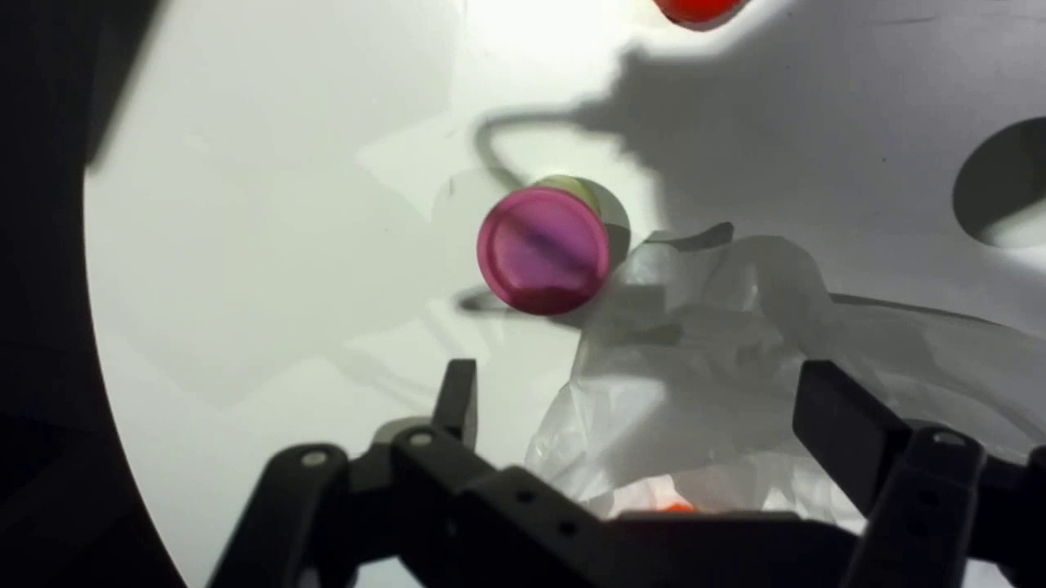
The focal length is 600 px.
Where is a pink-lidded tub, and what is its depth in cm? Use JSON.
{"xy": [543, 250], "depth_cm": 22.8}
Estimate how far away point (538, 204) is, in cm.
22.1
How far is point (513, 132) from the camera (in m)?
0.265
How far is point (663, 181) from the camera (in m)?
0.262
